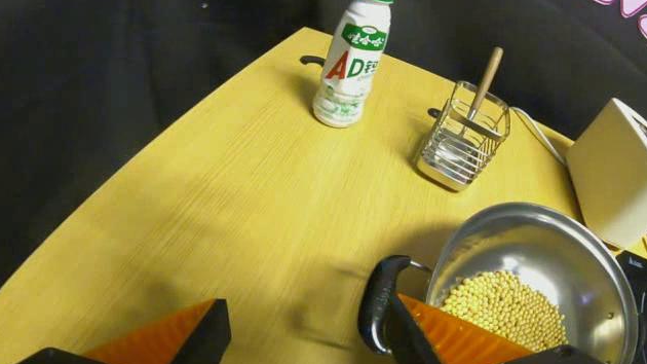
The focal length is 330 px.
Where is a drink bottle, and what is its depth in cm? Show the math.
Location: (354, 55)
Edge pixels: (331, 45), (379, 62)
Size in pixels = √((379 - 331)² + (62 - 45)²) = 51 px
Actual size ≈ 5.4 cm
Distance from the camera = focal length · actual size / size in pixels = 330 · 5.4 / 51 = 34.9 cm
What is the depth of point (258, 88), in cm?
42.1
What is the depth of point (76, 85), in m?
0.52
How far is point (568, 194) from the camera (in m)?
0.43
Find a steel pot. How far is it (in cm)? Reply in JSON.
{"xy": [543, 247], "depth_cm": 28.1}
